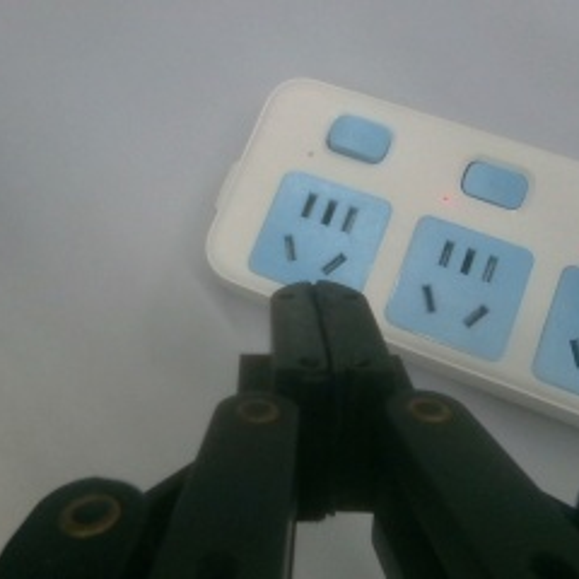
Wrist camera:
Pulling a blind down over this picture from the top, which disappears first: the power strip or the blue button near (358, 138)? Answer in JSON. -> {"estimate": "the blue button"}
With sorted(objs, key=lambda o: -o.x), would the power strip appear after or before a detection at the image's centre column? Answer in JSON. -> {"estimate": "before"}
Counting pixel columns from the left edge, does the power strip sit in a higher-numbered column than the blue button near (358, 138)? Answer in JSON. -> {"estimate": "yes"}
